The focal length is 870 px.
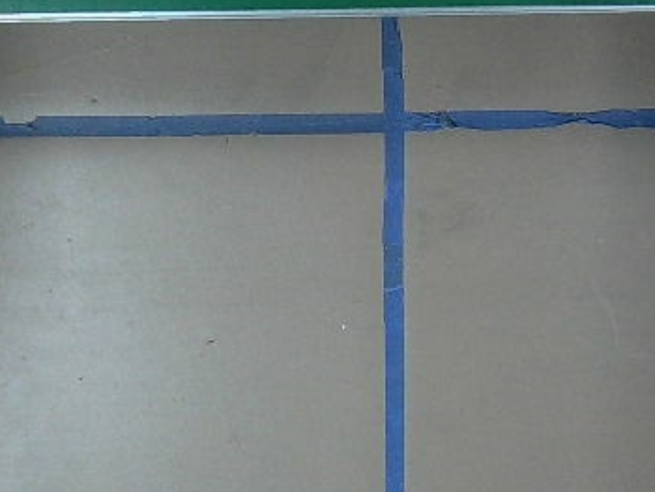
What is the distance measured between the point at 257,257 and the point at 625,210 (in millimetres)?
189

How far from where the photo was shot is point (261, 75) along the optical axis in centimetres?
42.4

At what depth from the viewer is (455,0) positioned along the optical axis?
0.346 m

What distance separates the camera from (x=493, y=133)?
0.429 meters

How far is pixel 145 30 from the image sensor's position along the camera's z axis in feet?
1.377

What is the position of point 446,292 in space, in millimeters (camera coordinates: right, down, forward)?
(61, 24, 444)

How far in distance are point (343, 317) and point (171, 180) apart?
11.0 centimetres

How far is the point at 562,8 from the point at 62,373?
300 millimetres

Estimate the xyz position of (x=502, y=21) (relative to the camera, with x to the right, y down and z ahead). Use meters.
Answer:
(0.086, -0.110, 0.419)

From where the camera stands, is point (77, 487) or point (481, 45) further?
point (77, 487)

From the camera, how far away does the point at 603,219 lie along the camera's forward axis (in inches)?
17.21

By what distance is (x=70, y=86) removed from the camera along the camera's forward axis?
425 mm

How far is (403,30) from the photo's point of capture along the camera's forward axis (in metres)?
0.420

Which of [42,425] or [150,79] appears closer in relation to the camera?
[150,79]

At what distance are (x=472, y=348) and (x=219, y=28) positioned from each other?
20.5 centimetres

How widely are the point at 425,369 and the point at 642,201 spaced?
0.462ft

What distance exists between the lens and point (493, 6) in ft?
1.136

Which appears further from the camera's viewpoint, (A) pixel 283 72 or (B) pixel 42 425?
(B) pixel 42 425

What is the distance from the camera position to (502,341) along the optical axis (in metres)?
0.449

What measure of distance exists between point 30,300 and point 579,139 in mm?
287

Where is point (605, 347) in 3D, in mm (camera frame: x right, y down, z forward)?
(145, 53, 449)
